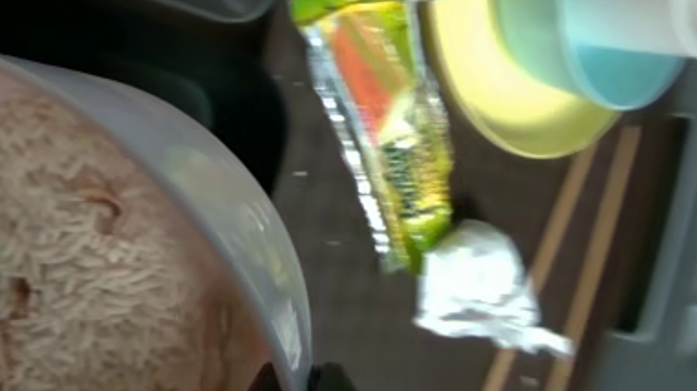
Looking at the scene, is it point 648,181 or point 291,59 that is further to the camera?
point 648,181

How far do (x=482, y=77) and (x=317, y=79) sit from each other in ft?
0.318

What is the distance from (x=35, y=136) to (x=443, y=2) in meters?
0.202

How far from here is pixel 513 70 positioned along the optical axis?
0.318 metres

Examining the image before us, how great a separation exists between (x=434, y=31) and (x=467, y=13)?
0.089 ft

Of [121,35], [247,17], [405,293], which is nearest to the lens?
[121,35]

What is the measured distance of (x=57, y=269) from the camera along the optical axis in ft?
0.420

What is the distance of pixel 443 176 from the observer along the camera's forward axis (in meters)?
0.302

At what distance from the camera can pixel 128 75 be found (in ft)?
0.664

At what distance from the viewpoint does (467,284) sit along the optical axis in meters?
0.303

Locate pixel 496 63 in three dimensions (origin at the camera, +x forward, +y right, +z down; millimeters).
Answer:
(308, 74, -68)

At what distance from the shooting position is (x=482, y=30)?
29.7cm

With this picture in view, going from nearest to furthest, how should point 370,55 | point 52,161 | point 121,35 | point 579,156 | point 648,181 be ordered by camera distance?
1. point 52,161
2. point 121,35
3. point 370,55
4. point 579,156
5. point 648,181

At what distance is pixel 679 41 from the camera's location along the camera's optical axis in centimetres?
25.0

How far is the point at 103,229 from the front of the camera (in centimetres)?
12.6

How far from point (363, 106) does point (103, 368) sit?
0.165 m

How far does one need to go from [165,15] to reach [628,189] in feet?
1.076

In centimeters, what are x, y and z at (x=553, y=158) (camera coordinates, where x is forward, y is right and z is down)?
(36.0, 11.9, -2.2)

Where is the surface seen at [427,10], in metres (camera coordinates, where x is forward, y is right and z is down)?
(0.266, 0.034, -0.083)

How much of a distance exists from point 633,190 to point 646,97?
0.116 m

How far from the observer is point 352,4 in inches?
9.56

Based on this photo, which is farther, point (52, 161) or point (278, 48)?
point (278, 48)
